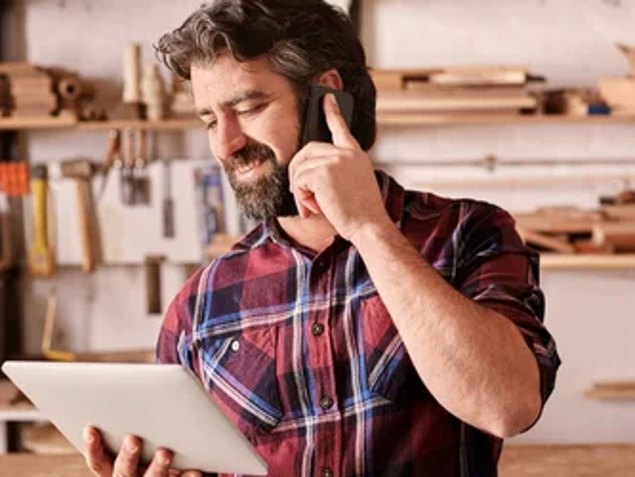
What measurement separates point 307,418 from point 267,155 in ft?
1.22

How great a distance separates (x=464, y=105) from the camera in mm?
3704

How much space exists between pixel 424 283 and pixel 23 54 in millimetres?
3098

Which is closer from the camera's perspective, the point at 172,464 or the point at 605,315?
the point at 172,464

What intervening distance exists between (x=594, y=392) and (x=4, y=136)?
7.57ft

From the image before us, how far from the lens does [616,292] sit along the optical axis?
3923 millimetres

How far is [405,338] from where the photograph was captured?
1.33m

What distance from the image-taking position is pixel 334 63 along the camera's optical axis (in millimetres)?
1619

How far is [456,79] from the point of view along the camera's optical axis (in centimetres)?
369

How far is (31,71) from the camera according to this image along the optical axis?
379 centimetres

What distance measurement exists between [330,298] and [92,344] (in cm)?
270

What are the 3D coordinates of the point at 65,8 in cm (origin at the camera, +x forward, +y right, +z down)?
(406, -92, -84)

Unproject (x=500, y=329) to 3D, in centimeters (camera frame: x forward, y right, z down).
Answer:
(134, 22, 11)

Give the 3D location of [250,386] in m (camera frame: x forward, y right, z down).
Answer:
(1.60, -0.10, 0.21)

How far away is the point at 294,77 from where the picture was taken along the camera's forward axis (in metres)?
1.57

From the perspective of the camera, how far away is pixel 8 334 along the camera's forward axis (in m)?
4.03

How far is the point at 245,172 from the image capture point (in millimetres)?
1585

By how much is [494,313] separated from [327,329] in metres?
0.29

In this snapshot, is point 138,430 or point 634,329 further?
point 634,329

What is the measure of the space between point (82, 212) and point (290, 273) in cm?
247
